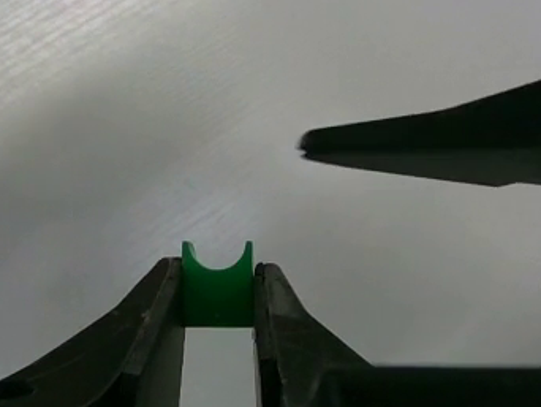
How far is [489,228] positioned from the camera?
1.528 ft

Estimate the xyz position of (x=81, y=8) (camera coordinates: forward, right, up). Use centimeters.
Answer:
(28.2, -8.8, 9.0)

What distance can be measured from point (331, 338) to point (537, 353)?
49.9 centimetres

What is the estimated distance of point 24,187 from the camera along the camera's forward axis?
28.4cm

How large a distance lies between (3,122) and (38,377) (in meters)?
0.223

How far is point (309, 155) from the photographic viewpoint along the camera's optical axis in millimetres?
171

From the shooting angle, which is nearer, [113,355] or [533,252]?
[113,355]

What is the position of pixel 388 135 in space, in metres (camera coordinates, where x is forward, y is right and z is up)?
(0.153, 0.029, 0.017)

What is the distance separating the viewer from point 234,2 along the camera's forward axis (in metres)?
0.322

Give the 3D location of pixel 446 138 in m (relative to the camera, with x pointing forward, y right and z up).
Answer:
(0.145, 0.041, 0.015)

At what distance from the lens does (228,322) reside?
13.7cm

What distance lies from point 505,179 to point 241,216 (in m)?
0.197

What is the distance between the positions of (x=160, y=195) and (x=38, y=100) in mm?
78

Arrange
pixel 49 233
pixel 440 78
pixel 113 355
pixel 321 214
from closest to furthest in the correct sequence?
pixel 113 355, pixel 49 233, pixel 321 214, pixel 440 78

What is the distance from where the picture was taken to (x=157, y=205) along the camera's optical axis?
0.321 metres

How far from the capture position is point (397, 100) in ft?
1.293

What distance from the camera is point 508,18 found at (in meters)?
0.433

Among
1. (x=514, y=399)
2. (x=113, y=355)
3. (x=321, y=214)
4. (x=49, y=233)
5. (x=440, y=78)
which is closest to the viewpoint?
(x=514, y=399)

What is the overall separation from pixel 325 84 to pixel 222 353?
6.61 inches

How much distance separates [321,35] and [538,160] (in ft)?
0.748

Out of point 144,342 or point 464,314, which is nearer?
point 144,342

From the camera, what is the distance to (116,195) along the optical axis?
0.308 m

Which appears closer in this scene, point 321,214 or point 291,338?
point 291,338
